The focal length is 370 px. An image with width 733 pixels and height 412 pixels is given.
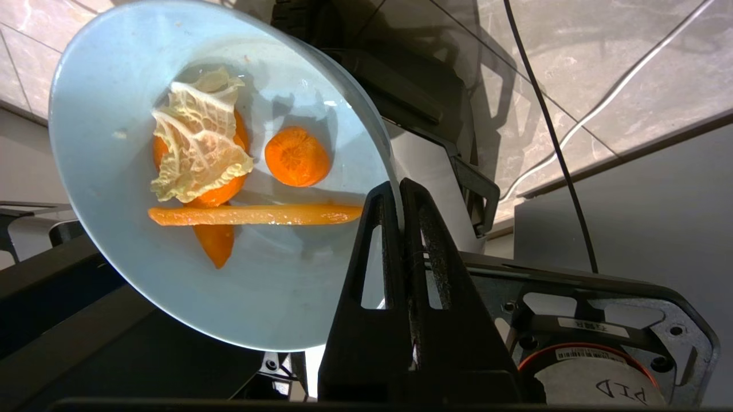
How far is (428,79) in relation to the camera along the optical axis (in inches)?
22.70

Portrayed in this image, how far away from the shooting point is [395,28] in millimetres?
592

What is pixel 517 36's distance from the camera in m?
0.56

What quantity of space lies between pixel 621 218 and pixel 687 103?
0.21 meters

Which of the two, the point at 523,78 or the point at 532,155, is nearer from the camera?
the point at 523,78

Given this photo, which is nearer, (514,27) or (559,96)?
(514,27)

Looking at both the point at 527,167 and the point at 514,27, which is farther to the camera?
the point at 527,167

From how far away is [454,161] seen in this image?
1.603ft

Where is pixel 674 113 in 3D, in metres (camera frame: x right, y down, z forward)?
(0.519, -0.160, 0.623)

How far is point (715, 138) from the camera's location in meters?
0.62

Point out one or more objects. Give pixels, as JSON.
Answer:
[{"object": "scraps", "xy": [217, 166]}, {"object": "pale light-blue dish", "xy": [131, 275]}]

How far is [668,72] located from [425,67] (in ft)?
1.22

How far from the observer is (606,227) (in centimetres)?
69.9

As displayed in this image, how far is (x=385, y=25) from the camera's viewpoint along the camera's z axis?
1.940 feet

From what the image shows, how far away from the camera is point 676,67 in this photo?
1.824 ft

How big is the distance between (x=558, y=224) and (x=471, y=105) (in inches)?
13.01

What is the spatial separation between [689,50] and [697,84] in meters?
0.07

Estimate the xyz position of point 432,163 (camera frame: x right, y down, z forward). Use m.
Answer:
(0.081, -0.056, 0.477)
